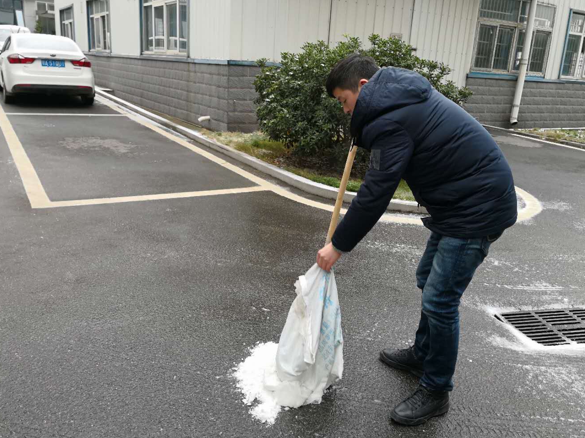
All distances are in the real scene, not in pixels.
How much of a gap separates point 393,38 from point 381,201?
582 cm

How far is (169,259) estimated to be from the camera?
4.35 meters

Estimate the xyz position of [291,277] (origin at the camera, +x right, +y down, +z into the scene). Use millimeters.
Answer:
(-6, 476, 4157)

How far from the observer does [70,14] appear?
21.1 meters

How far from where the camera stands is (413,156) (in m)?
2.35

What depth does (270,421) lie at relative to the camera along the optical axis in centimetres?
253

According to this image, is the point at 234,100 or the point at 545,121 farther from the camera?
the point at 545,121

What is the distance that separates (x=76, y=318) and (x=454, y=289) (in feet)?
7.77

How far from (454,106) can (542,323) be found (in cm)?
206

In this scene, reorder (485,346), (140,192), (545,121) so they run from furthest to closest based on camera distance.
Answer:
1. (545,121)
2. (140,192)
3. (485,346)

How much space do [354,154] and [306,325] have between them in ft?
2.95

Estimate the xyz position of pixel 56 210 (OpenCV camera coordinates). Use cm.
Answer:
(-248, -8, 538)

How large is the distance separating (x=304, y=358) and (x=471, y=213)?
1.07 m

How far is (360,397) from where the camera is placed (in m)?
2.77

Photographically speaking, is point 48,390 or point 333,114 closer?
point 48,390

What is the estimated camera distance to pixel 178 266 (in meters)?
4.23

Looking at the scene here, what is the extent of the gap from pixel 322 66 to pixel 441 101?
5095 mm

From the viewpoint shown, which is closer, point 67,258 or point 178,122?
point 67,258

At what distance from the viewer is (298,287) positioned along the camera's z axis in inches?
104

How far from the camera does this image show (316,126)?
7.19m

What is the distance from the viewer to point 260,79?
8242 mm

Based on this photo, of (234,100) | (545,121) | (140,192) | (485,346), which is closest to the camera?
(485,346)

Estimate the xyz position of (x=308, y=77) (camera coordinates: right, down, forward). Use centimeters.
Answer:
(23, -204, 740)
